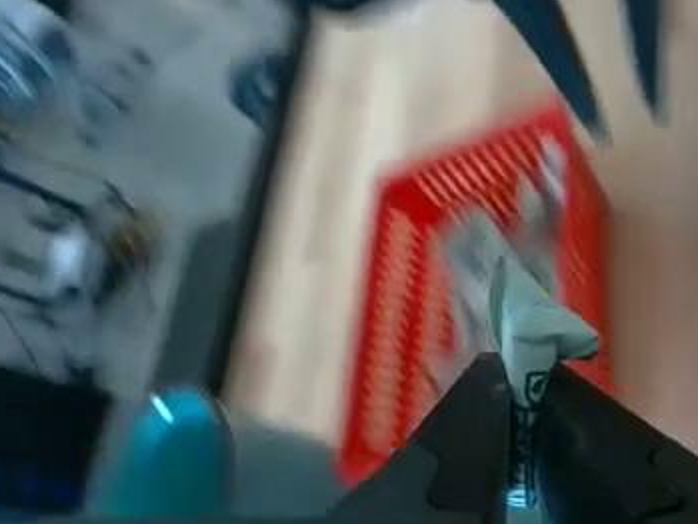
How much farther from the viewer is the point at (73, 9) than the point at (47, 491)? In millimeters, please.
1720 mm.

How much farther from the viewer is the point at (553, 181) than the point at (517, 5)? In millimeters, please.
75 mm.

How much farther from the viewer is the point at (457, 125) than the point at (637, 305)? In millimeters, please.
141 mm.

